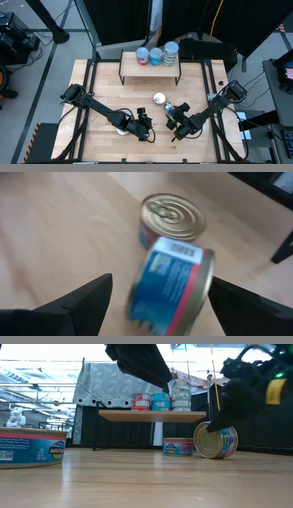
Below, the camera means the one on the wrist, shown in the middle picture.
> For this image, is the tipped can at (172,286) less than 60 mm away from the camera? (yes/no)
No.
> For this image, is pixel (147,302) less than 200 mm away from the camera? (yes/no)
Yes.
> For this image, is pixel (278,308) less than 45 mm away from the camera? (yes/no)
No.
